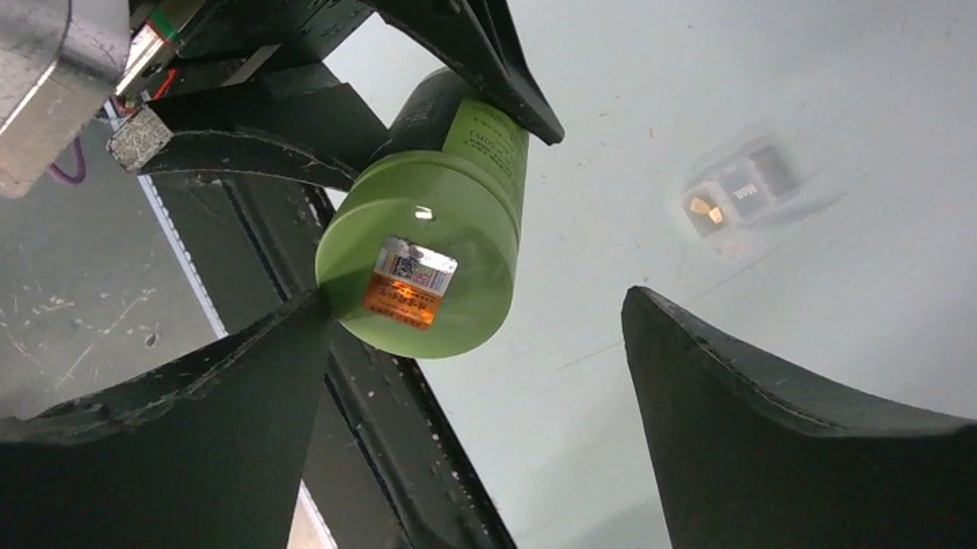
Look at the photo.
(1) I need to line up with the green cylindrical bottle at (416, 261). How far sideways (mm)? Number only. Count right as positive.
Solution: -14
